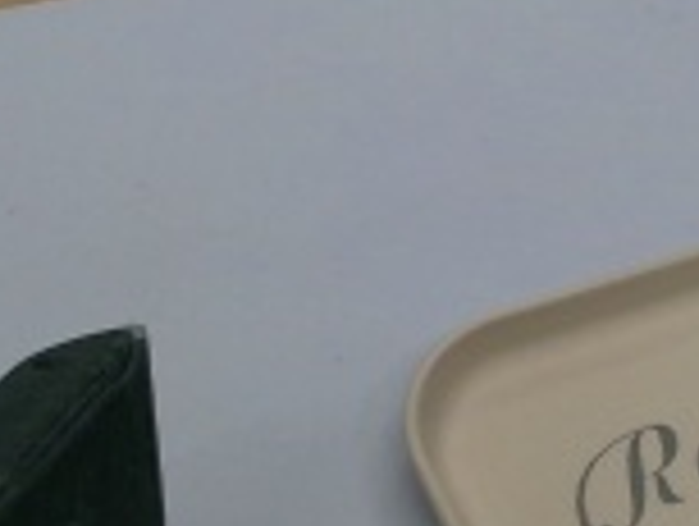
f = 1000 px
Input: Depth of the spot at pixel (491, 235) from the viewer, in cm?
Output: 27.7cm
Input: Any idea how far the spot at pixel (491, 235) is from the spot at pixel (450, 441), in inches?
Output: 2.9in
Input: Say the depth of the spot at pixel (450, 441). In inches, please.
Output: 8.7in
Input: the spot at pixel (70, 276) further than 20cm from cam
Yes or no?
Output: yes
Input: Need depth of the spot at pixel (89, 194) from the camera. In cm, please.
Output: 30.5cm
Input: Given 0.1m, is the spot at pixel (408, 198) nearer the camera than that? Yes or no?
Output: no
